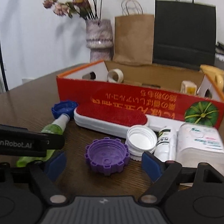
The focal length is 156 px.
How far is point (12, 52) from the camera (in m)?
1.22
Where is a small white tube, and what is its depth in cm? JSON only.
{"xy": [164, 141], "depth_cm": 18.7}
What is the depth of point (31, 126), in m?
0.28
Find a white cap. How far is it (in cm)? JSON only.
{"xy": [141, 139], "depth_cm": 19.5}
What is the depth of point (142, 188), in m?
0.16
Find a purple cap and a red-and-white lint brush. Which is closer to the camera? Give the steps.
Purple cap: pixel (107, 154), depth: about 18.9 cm
Red-and-white lint brush: pixel (112, 118), depth: about 24.7 cm
Depths: 18.9 < 24.7
Closer to the camera: purple cap
